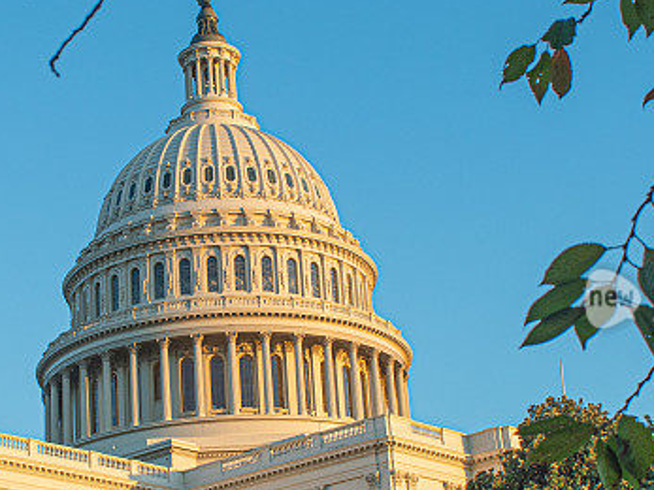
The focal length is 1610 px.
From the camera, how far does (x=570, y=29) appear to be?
24.3ft

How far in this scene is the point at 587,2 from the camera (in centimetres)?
735

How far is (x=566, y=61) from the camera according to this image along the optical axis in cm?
754

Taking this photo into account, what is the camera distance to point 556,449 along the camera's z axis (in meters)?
5.85

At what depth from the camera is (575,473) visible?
1717 inches

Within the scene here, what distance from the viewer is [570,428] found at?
5.84 meters

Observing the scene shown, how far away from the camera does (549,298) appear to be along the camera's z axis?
521 centimetres
